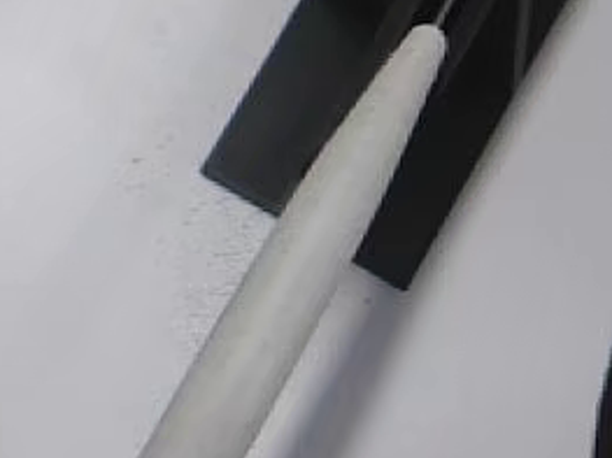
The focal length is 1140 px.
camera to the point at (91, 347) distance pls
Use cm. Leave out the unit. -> 37.5
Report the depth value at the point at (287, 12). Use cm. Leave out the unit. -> 38.4
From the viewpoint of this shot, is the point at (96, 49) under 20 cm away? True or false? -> False
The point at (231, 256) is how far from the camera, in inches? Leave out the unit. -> 14.9
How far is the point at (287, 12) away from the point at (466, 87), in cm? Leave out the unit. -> 6.6
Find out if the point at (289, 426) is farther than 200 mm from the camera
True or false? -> True
